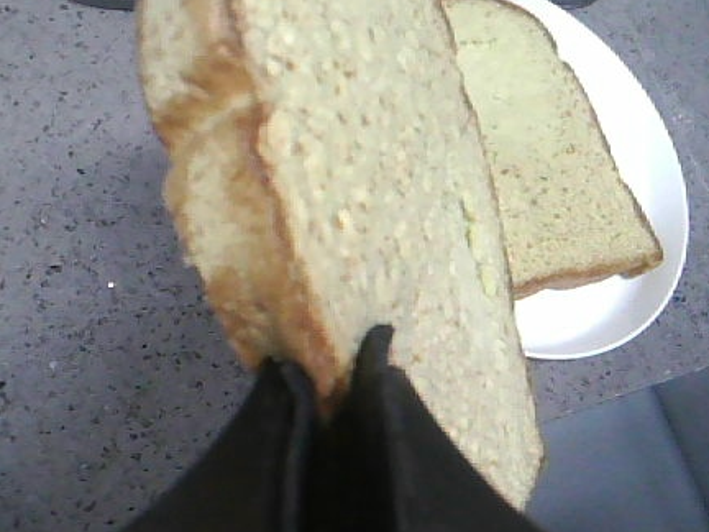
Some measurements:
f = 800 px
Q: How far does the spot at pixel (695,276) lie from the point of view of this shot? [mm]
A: Close to 387 mm.
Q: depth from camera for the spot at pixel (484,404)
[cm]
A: Roughly 15.4 cm from the viewpoint.
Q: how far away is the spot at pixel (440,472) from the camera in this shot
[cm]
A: Looks like 8.5 cm.
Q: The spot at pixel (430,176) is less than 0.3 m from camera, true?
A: Yes
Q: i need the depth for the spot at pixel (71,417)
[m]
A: Approximately 0.254 m.
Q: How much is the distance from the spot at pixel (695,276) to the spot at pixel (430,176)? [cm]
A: It comes to 28.3 cm.
